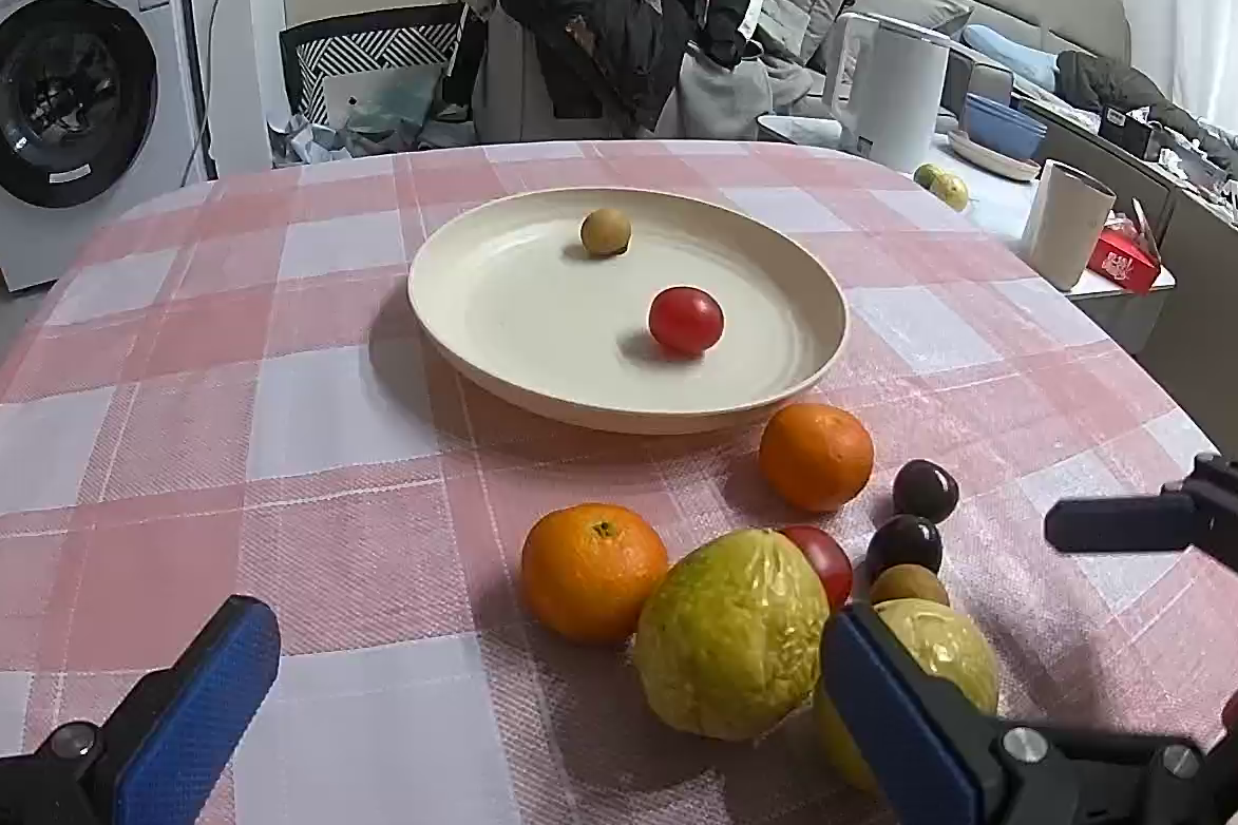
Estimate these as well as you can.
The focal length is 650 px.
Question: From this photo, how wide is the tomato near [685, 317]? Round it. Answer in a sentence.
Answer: The width of the tomato near [685, 317] is 3 cm.

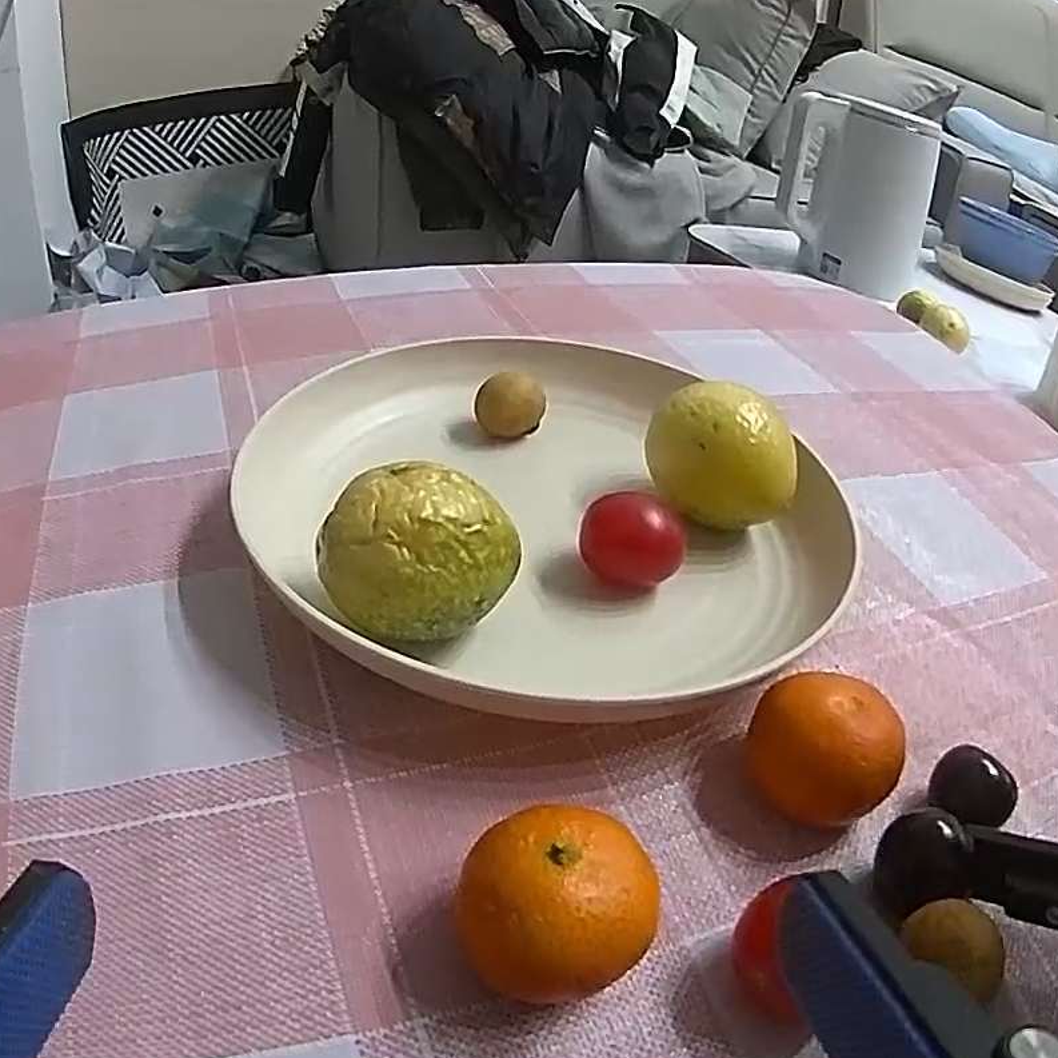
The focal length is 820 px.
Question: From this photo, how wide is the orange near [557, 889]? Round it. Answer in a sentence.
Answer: The width of the orange near [557, 889] is 4 cm.

